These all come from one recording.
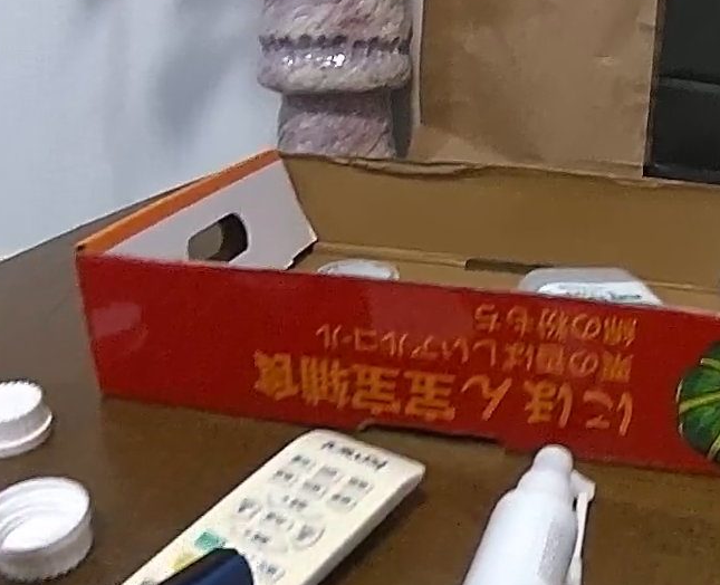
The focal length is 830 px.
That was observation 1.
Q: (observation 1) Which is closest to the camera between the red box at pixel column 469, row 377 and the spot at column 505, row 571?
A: Should be the spot at column 505, row 571.
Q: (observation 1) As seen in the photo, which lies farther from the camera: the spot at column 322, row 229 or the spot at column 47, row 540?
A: The farther one is the spot at column 322, row 229.
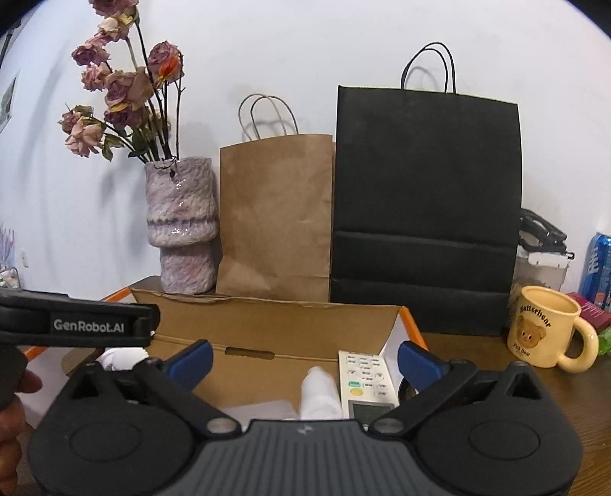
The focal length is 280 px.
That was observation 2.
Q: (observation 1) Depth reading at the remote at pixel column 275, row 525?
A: Looks like 256mm.
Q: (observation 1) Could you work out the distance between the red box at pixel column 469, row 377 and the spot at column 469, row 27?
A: I get 444mm.
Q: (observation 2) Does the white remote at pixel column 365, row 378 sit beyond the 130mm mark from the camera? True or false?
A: true
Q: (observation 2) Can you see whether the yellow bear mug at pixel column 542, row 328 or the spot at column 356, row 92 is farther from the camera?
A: The spot at column 356, row 92.
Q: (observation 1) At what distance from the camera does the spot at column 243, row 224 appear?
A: Looks like 498mm.
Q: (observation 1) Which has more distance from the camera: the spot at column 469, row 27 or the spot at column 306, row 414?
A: The spot at column 469, row 27 is the farther one.
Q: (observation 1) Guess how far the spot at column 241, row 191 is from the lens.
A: It's 505mm away.
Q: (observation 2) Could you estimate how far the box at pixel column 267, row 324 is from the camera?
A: Close to 304mm.
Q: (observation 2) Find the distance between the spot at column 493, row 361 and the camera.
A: Its depth is about 284mm.
